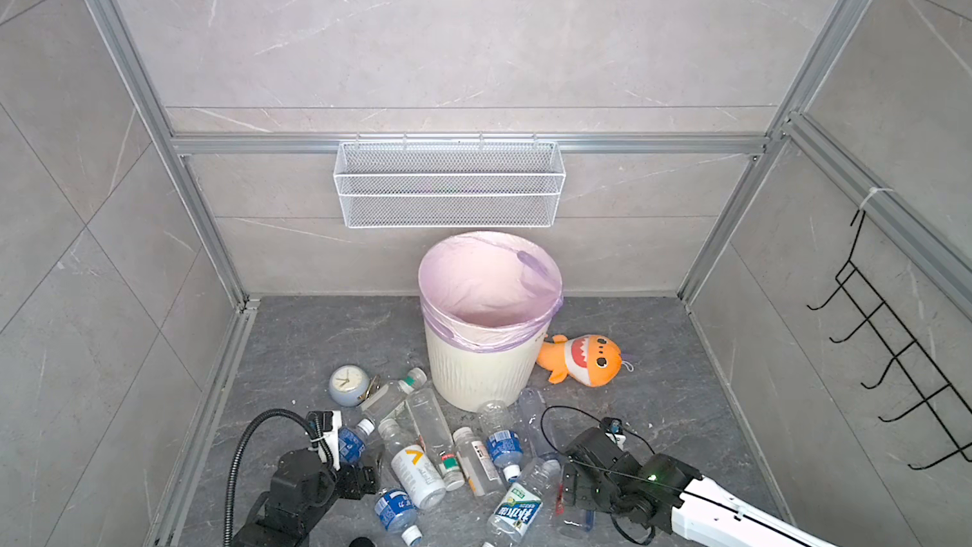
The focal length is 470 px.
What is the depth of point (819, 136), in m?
0.823
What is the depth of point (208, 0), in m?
0.761
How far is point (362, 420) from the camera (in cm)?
95.2
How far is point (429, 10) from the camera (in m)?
0.765
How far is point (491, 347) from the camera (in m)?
0.804
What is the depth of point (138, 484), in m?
0.887
